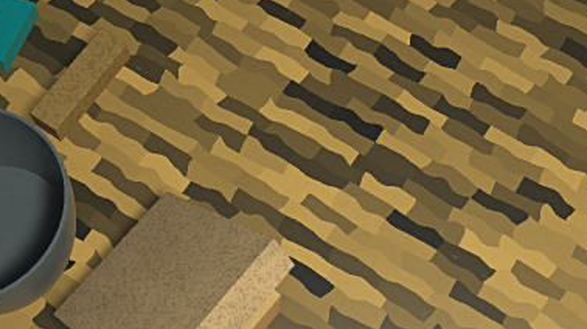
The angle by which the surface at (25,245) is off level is 0 deg.
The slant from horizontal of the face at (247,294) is 49 deg.
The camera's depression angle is 68 deg.
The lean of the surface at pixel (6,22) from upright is 90 deg.
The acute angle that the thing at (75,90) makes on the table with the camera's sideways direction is 57 deg.
